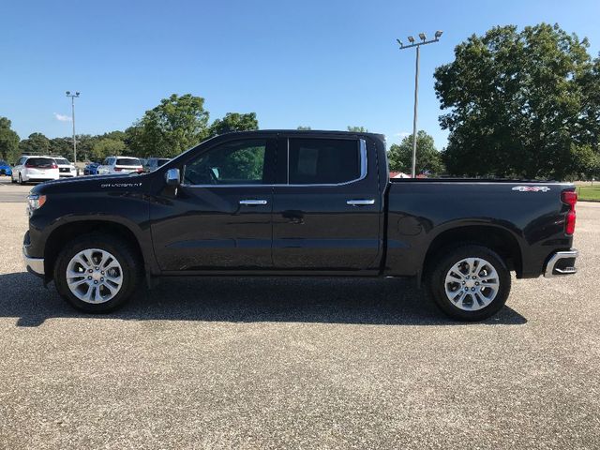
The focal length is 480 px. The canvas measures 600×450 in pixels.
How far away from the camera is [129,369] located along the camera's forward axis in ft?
11.7

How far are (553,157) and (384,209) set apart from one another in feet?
116

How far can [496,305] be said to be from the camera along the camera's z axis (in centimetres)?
476

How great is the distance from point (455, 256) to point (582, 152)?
115 feet

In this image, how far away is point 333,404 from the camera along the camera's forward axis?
309cm

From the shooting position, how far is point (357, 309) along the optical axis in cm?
515

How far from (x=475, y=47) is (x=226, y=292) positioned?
38.2 metres

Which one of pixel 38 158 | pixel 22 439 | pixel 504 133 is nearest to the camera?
pixel 22 439

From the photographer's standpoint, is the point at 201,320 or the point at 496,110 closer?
the point at 201,320

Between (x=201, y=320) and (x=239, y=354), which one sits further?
(x=201, y=320)

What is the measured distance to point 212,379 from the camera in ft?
11.2

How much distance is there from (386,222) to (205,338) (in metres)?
2.03

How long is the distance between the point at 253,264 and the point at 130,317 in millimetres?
1340

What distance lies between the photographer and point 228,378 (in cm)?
343

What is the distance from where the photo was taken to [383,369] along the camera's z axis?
3.62 m

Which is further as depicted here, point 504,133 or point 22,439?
point 504,133

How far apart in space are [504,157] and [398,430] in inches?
1447

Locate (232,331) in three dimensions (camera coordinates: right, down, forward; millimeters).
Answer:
(-620, 984, 4418)

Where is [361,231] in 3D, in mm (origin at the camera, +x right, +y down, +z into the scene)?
(605, 60, 4707)

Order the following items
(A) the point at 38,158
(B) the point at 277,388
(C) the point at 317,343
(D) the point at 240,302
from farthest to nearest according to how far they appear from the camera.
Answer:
(A) the point at 38,158 → (D) the point at 240,302 → (C) the point at 317,343 → (B) the point at 277,388

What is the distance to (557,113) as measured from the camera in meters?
35.1

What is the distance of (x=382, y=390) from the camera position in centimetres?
328

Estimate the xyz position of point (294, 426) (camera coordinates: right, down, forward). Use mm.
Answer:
(-30, 1188, 2822)
